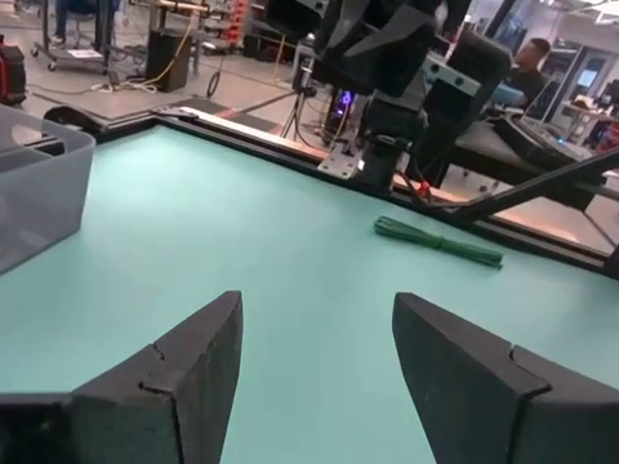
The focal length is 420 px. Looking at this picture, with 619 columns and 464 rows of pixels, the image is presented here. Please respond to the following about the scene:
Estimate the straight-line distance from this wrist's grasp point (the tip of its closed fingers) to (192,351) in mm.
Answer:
46

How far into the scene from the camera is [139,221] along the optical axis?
444mm

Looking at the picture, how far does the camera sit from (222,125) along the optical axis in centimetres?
74.8

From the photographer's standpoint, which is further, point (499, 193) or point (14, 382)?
point (499, 193)

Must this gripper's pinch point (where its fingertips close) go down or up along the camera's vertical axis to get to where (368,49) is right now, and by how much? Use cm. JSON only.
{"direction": "up", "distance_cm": 14.9}

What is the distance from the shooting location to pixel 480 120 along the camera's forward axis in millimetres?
1134

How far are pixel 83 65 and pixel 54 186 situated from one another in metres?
3.75

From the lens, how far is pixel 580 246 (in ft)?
2.13

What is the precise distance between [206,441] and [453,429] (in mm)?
45

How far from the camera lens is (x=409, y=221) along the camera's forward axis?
61.5cm

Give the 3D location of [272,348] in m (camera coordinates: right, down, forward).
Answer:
(-0.030, 0.095, 0.339)

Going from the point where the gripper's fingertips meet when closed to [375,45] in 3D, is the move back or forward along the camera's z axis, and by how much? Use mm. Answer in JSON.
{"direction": "forward", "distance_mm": 193}

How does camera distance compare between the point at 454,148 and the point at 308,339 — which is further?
the point at 454,148

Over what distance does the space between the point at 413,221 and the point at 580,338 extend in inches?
9.69

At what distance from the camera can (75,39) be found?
11.452 ft

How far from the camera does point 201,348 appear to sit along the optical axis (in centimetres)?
7.0

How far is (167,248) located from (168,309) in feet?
0.29

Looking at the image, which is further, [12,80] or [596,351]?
[12,80]

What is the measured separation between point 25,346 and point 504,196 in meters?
0.61

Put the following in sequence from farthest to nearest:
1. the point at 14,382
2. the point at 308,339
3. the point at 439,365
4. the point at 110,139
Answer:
1. the point at 110,139
2. the point at 308,339
3. the point at 14,382
4. the point at 439,365

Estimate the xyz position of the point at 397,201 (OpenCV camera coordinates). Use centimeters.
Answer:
(13.4, -4.6, 65.1)

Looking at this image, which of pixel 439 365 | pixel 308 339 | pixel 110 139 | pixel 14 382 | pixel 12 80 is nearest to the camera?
pixel 439 365

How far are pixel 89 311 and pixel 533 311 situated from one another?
0.47m

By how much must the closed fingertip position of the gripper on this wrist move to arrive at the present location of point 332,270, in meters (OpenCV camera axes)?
(0.021, 0.021, 0.348)

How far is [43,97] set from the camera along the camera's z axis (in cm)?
274.2

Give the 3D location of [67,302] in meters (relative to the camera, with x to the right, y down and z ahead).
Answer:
(-0.199, 0.058, 0.329)

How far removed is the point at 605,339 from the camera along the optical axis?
0.48 meters
